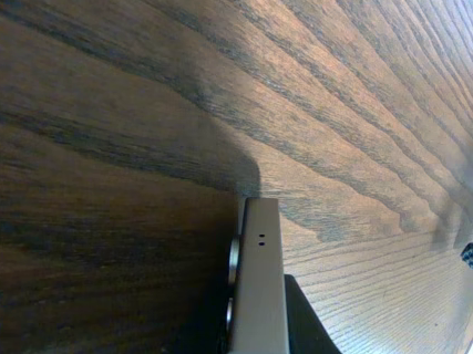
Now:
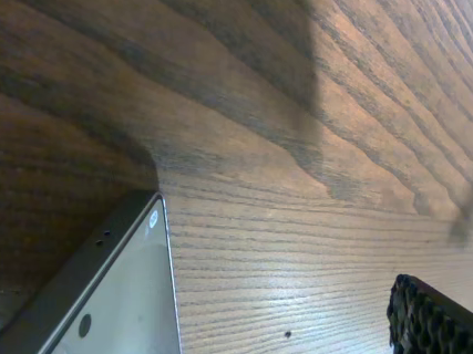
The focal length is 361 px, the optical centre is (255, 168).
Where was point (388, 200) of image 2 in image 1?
[376, 228]
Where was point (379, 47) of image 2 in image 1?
[358, 73]
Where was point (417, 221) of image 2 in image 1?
[403, 240]
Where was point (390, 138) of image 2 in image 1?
[374, 166]
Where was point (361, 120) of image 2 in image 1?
[346, 153]
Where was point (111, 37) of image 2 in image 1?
[38, 118]
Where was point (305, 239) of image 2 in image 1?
hidden
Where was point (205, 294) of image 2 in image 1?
out of view
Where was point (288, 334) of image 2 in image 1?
out of view
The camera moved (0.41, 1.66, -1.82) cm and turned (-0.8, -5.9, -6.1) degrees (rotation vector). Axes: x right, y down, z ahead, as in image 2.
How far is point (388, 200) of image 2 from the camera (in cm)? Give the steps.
Same point in image 1: (376, 228)
Lens distortion: small
Corrected for the turn = (376, 228) rotated by (0.8, 5.9, 6.1) degrees = (411, 240)
Shift in y = 240 - 200 = 40 px
Pixels from centre = 240 - 168 = 72 px
Depth = (focal length × move down - pixels from centre × move ahead) / shift = (361 × 1.66 - 72 × (-1.82)) / 40 = (599.26 - (-131.04)) / 40 = 730.3 / 40 = 18.3 cm
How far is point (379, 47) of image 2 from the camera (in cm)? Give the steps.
Same point in image 1: (358, 73)
Lens distortion: small
Corrected for the turn = (358, 73) rotated by (0.8, 5.9, 6.1) degrees = (410, 78)
Shift in x = 410 - 379 = 31 px
Pixels from centre = 410 - 255 = 155 px
Depth = (focal length × move right - pixels from centre × move ahead) / shift = (361 × 0.41 - 155 × (-1.82)) / 31 = (148.01 - (-282.1)) / 31 = 430.11 / 31 = 13.9 cm
